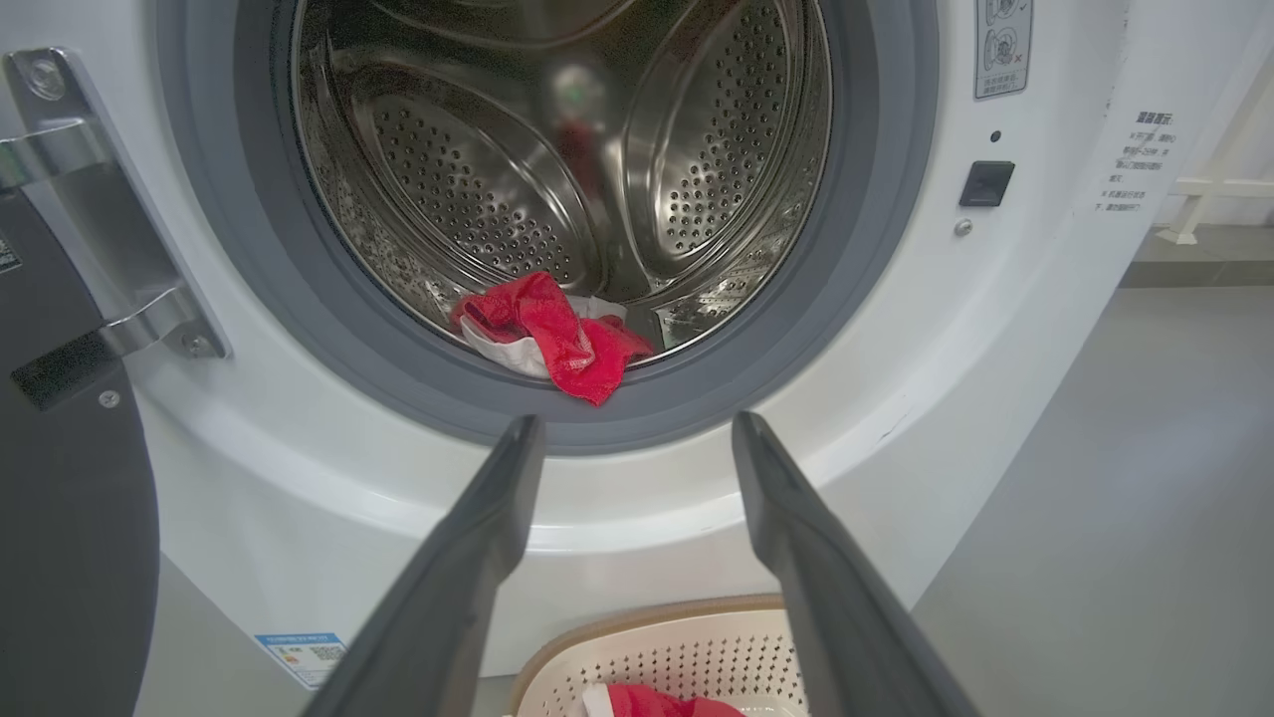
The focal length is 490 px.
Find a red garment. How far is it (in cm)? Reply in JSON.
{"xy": [590, 347], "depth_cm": 36.2}
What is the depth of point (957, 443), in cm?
32.6
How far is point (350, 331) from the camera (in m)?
0.26
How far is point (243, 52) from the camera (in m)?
0.19
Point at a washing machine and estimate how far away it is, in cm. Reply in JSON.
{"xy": [851, 180], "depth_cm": 24.3}
